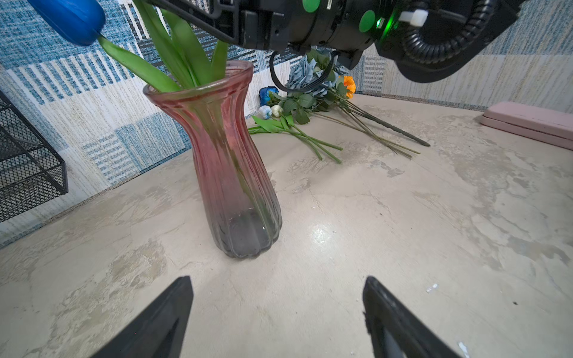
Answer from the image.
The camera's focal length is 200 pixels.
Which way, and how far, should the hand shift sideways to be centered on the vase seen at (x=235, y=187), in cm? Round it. Left by 4 cm
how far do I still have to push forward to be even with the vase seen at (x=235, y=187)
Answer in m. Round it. 0.13 m
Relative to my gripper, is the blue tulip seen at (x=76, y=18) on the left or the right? Left
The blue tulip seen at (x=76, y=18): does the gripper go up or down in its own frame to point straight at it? Up
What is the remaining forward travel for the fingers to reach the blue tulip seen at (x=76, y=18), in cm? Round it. 10 cm
